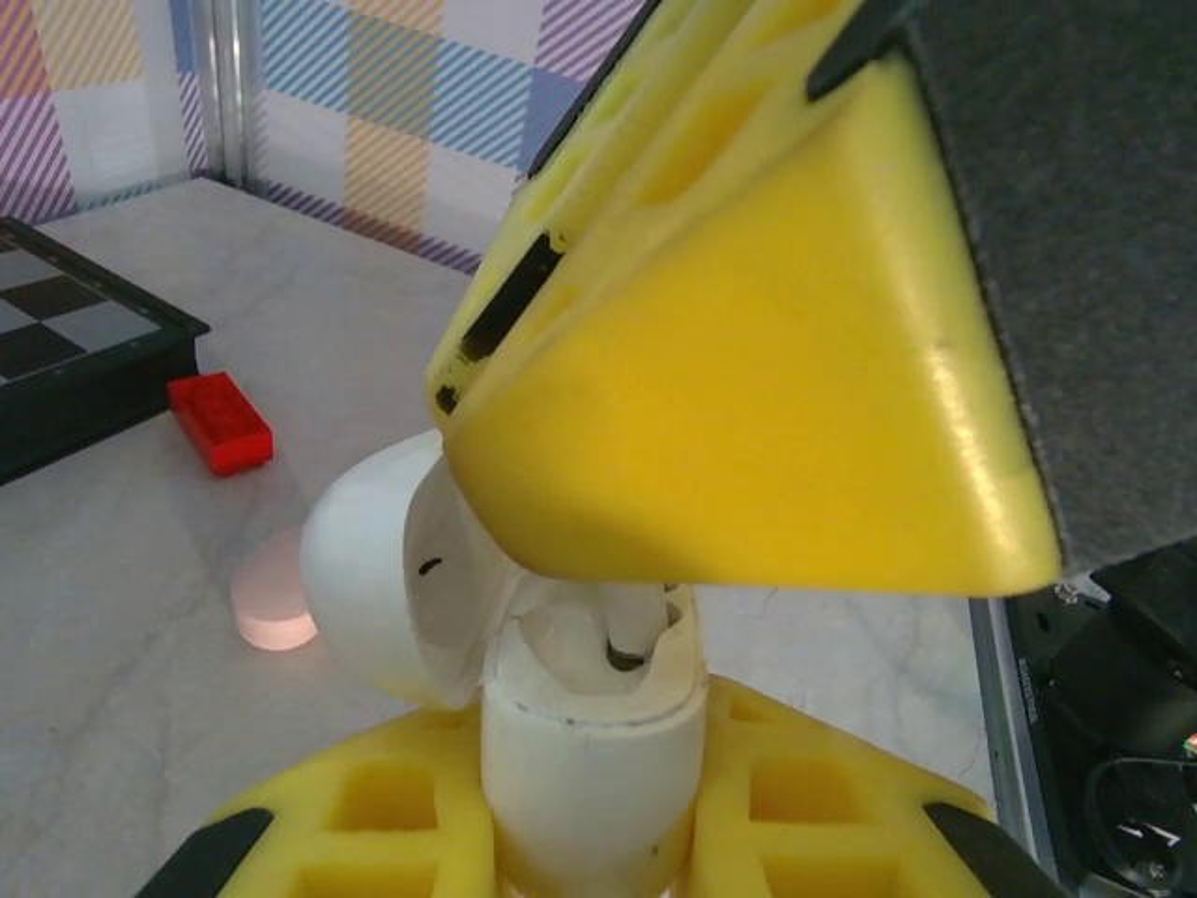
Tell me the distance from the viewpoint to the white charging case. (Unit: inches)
2.2 inches

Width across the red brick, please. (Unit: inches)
1.4 inches

